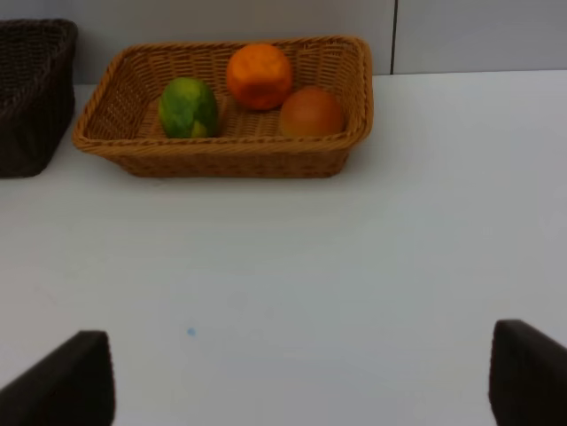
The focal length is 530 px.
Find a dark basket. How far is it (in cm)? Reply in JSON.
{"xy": [31, 98], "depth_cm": 51.9}
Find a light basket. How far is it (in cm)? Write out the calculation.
Location: (221, 155)
Opposite edges: (85, 106), (373, 106)
Span in the image = 373 - 85 = 288 px
Real span ≈ 28.7 cm
Distance = focal length · real span / span in the image = 530 · 28.7 / 288 = 52.8 cm
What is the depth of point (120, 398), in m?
0.399
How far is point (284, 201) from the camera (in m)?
0.523
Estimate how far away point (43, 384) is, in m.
0.093
